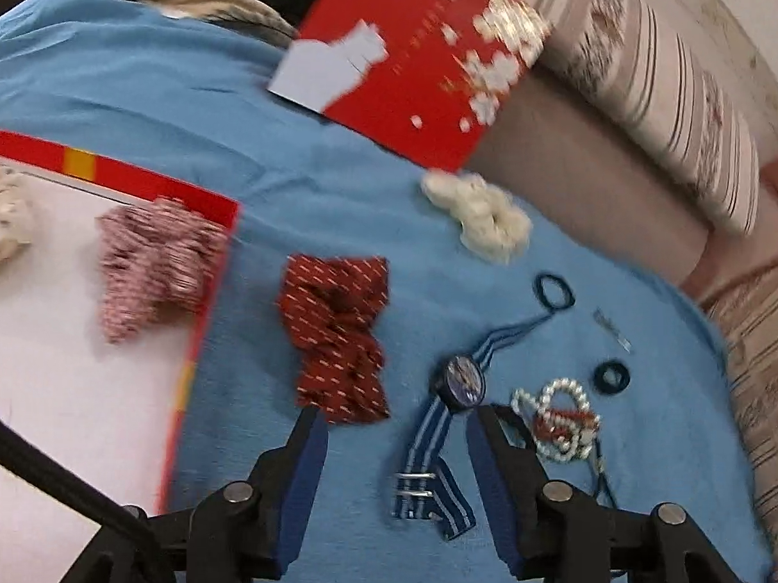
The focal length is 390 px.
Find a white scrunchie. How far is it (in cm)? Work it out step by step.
Pixel: (496, 227)
Opposite edges: (446, 172), (517, 255)
Size in pixels = sqrt((517 - 446)^2 + (255 - 172)^2) = 109 px
Real size: about 11.0 cm
Distance = focal length * real size / size in pixels = 390 * 11.0 / 109 = 39.4 cm
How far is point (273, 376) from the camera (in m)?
0.204
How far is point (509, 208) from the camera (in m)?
0.386
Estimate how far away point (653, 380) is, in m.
0.418
